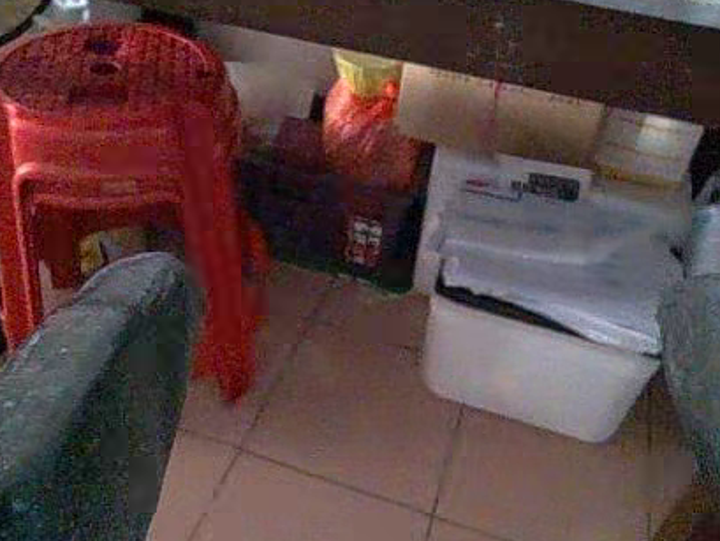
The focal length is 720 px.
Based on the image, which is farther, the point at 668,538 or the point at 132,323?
the point at 668,538

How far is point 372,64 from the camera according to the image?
1086mm

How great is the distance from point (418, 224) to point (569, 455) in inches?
17.15

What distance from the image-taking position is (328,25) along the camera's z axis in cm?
53.0

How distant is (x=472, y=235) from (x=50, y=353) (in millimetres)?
900

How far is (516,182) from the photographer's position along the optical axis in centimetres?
102.3

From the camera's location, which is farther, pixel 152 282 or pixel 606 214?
pixel 606 214

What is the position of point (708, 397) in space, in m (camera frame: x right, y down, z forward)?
(0.044, 0.016, 0.090)

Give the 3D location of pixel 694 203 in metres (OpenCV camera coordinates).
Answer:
(0.477, -0.095, 1.013)

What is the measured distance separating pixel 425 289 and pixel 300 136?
1.100ft

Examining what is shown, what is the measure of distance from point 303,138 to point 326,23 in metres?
0.661

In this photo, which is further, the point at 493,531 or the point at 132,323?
the point at 493,531

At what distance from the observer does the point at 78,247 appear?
1.122 meters

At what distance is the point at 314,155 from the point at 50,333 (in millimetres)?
1128

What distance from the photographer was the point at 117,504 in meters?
0.073

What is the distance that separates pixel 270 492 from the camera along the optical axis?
0.937m

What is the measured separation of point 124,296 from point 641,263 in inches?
37.32

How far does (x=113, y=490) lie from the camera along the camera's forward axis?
2.82 inches

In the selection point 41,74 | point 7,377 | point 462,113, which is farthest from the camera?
point 462,113

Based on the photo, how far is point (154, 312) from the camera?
0.269 feet

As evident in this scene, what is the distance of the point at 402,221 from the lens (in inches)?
47.26

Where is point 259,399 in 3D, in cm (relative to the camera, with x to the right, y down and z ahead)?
(-14.6, 18.7, 104.6)

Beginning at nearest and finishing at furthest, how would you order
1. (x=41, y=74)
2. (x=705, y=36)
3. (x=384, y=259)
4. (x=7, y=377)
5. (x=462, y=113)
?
(x=7, y=377)
(x=705, y=36)
(x=41, y=74)
(x=462, y=113)
(x=384, y=259)
